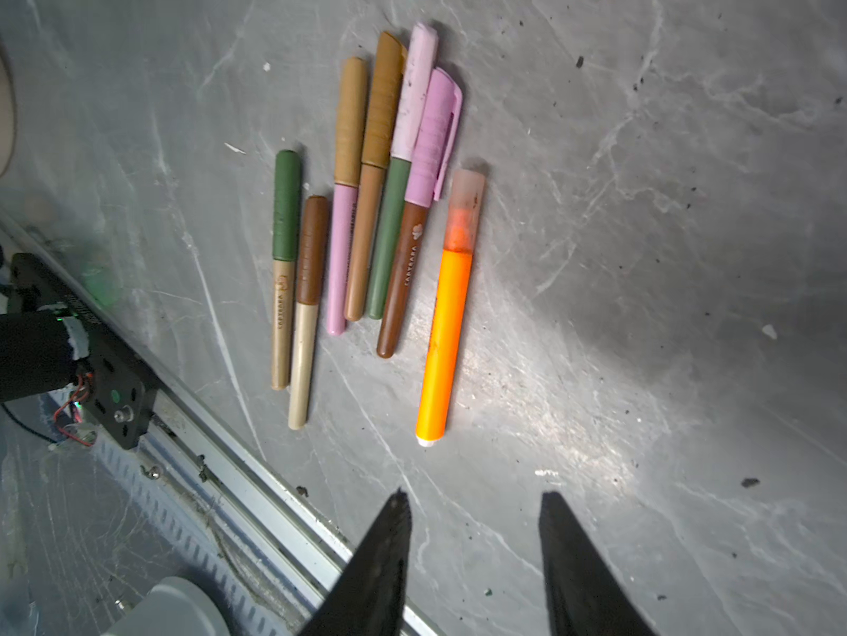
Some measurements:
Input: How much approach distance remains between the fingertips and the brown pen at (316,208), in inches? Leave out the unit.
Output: 5.4
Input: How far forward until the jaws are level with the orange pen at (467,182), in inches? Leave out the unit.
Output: 4.3
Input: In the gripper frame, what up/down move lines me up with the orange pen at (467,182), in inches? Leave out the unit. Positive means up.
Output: 2.4
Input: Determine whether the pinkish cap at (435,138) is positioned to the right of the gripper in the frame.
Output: no
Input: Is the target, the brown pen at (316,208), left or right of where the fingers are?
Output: left
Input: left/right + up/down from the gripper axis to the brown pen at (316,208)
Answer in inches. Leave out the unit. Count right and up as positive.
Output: -3.3, 1.8
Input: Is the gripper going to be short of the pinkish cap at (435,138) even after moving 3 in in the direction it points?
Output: yes
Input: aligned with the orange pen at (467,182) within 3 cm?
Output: no
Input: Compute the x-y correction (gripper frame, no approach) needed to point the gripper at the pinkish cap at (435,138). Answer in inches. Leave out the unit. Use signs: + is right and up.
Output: -0.6, 3.1
